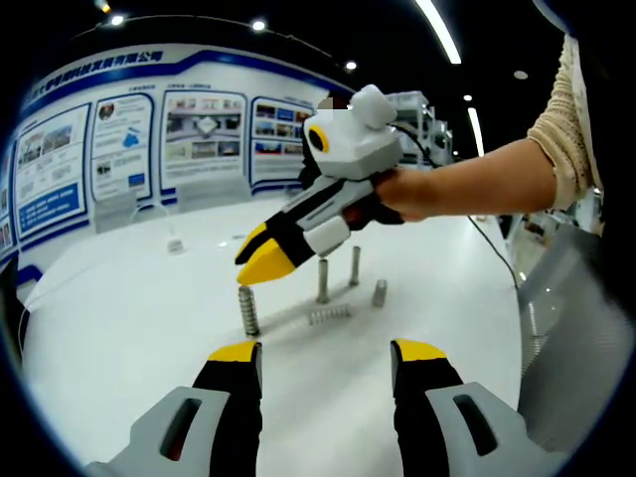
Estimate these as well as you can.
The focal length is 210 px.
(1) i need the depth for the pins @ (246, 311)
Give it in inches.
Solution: 7.2 inches
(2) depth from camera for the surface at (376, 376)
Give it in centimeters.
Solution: 15.4 centimeters
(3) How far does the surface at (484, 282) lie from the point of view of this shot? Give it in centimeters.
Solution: 29.4 centimeters
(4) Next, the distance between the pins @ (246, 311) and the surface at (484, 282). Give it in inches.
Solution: 14.9 inches
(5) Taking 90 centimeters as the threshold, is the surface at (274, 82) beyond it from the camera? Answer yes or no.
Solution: yes
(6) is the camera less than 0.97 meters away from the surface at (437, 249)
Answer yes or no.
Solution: yes
